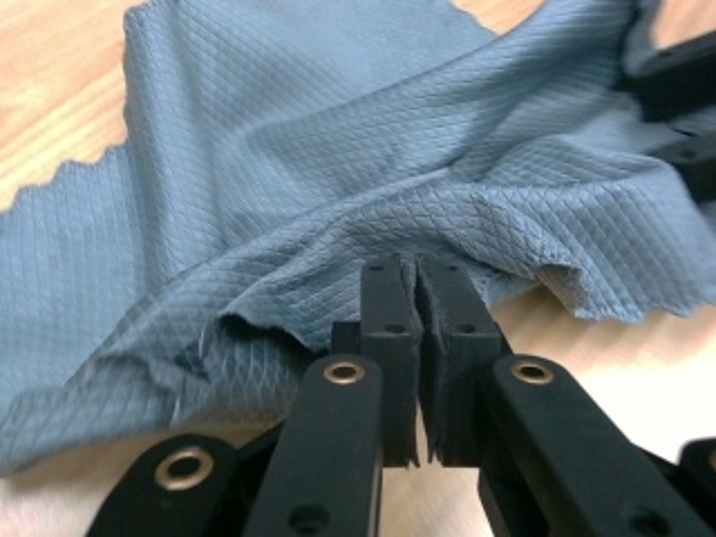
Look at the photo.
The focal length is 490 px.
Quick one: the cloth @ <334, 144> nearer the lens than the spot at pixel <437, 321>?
no
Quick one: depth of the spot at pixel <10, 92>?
16.1 centimeters
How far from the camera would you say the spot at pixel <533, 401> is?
6.3 centimeters
